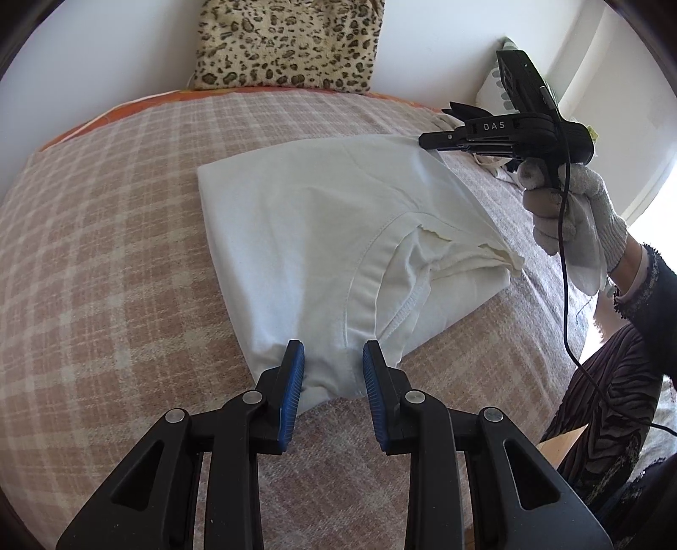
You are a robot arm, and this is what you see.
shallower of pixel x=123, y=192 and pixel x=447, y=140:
pixel x=123, y=192
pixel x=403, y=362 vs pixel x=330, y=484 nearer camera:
pixel x=330, y=484
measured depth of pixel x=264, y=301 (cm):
12.3
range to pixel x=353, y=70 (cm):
40.2
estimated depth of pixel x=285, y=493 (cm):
9.3
